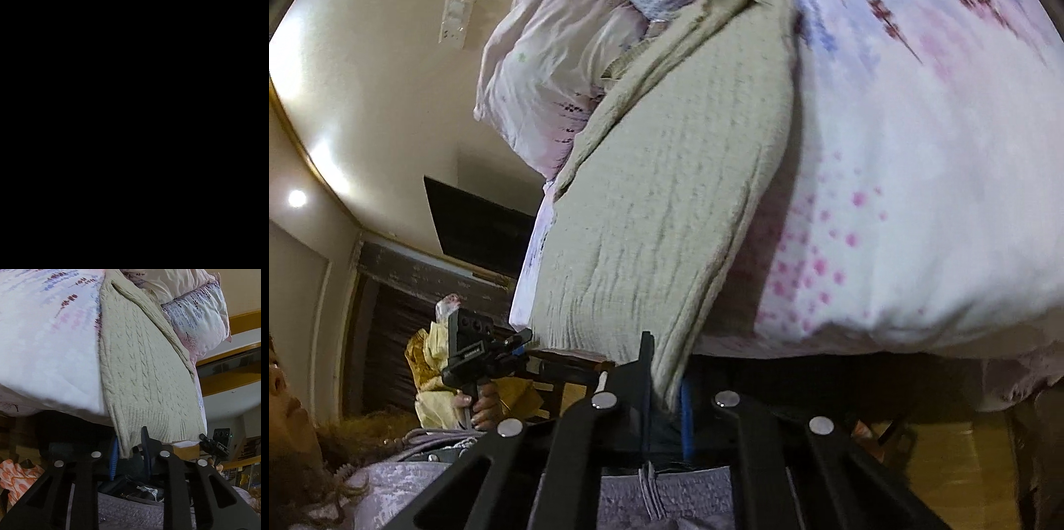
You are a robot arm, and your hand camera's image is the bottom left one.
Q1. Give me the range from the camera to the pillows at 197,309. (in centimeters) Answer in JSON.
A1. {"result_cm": 37.9}

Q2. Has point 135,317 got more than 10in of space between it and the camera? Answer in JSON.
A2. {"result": false}

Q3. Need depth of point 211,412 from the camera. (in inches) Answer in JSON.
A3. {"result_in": 117.3}

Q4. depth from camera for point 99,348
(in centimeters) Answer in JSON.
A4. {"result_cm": 10.7}

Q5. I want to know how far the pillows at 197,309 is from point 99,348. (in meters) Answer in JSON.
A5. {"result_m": 0.549}

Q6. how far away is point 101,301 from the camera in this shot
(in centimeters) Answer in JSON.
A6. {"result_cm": 12.7}

